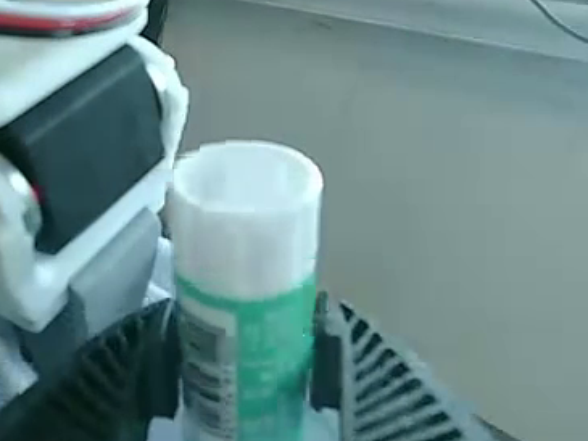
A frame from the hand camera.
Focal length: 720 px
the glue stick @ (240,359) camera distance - 0.113 metres
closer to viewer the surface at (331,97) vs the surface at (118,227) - the surface at (118,227)
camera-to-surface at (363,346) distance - 0.116 metres
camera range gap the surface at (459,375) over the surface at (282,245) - 0.427 metres
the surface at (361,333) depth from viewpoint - 0.123 metres
